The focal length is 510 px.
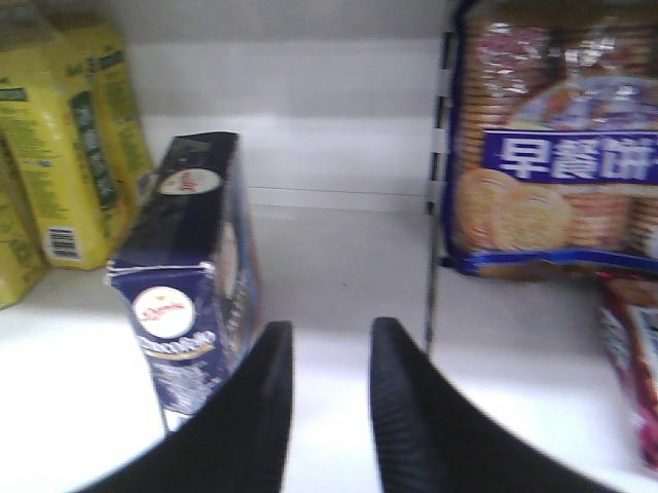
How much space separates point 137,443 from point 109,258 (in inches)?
7.27

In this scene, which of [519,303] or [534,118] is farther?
[519,303]

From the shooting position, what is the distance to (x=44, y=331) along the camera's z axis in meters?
0.36

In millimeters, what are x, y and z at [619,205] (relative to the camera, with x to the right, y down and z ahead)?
(185, -17, 328)

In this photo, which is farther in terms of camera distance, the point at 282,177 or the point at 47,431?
the point at 282,177

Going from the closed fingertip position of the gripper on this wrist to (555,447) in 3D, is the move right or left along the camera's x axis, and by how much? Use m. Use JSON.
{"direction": "right", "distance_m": 0.111}

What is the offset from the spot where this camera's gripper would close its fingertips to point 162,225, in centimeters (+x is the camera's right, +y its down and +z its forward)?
(-7.6, -3.3, 11.1)

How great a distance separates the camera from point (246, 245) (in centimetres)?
31.1

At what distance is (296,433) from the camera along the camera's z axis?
0.28 meters

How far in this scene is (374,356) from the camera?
0.386 feet

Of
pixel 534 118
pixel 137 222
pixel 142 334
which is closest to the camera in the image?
pixel 142 334

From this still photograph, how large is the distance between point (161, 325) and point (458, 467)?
0.546 feet

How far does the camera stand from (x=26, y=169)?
1.239 ft

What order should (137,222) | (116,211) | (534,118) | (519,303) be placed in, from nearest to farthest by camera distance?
(137,222)
(534,118)
(519,303)
(116,211)

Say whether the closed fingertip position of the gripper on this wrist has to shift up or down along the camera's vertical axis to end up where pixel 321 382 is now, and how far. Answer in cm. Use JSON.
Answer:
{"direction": "down", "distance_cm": 6.1}

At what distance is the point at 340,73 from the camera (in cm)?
42.1

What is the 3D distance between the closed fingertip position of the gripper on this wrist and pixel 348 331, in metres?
0.23

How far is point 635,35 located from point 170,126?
0.38m

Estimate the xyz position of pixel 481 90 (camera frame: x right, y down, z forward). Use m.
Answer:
(0.099, -0.093, 0.336)

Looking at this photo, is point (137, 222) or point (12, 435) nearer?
point (137, 222)

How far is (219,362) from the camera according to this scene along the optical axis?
231 mm

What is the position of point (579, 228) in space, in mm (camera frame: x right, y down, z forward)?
(165, -2, 340)

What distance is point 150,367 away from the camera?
0.751ft

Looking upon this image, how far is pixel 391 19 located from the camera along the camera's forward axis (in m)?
0.39

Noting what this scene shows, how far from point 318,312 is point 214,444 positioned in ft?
0.96

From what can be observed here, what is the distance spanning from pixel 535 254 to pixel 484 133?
0.09 metres

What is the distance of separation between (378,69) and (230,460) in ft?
1.25
